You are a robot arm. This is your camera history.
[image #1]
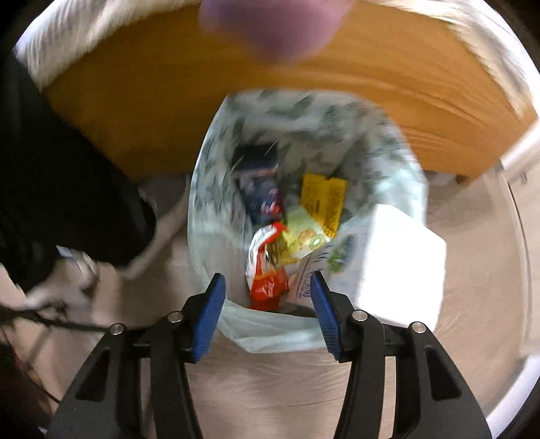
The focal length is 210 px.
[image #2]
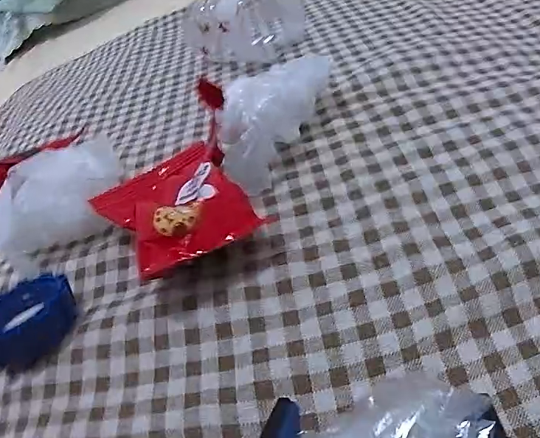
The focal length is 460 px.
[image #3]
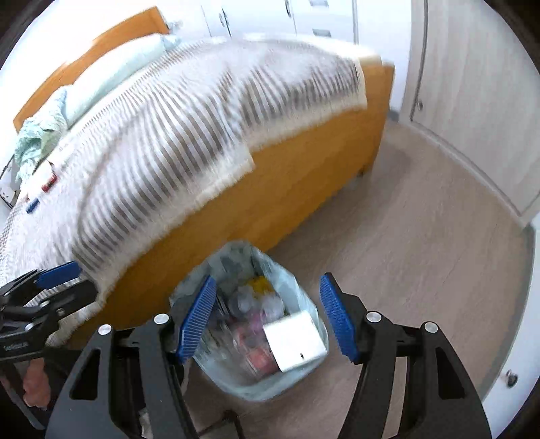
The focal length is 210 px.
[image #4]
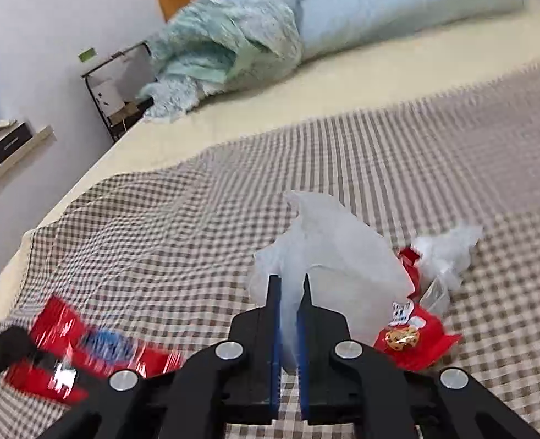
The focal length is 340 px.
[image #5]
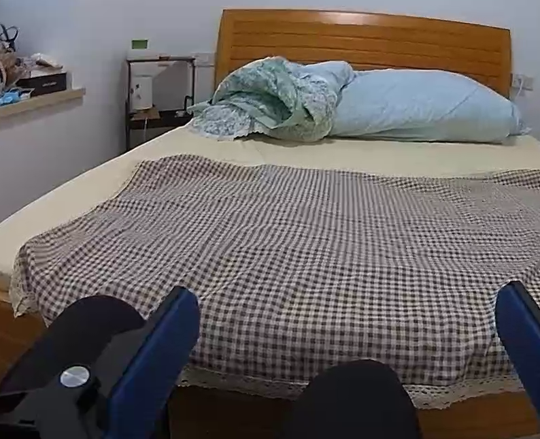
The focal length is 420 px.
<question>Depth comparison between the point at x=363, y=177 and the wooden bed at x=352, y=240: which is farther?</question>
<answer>point at x=363, y=177</answer>
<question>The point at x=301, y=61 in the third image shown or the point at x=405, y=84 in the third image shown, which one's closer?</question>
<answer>point at x=301, y=61 in the third image shown</answer>
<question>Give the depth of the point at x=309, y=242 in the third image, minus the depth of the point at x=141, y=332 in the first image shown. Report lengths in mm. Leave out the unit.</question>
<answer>552</answer>
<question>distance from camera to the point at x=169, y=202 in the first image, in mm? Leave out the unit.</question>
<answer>352</answer>
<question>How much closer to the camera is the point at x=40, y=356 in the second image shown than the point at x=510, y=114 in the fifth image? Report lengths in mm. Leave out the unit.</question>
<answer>1360</answer>
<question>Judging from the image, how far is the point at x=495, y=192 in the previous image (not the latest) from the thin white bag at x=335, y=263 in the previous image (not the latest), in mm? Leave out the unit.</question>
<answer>255</answer>
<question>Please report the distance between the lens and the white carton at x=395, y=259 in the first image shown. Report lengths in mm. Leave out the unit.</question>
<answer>118</answer>
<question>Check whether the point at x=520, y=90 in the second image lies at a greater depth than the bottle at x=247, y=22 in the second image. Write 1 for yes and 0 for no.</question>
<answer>0</answer>
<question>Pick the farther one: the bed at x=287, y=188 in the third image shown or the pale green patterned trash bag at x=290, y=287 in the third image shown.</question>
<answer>bed</answer>
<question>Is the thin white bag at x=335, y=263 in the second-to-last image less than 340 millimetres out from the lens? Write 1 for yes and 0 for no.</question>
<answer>1</answer>
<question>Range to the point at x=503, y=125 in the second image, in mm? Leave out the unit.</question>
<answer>191</answer>
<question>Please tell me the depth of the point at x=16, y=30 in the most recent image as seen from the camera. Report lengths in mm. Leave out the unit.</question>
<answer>1700</answer>
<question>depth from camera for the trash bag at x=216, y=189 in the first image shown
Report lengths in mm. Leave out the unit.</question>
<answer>212</answer>
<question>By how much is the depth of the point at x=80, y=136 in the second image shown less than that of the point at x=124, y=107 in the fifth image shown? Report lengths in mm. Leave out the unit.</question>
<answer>1996</answer>
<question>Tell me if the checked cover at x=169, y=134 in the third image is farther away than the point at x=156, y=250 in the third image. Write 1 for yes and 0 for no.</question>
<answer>0</answer>
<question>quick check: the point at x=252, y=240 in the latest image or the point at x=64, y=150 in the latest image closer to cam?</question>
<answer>point at x=252, y=240 in the latest image</answer>
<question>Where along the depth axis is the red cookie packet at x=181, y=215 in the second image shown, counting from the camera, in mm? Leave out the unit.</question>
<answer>179</answer>
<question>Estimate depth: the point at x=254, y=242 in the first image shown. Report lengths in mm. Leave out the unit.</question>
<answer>299</answer>
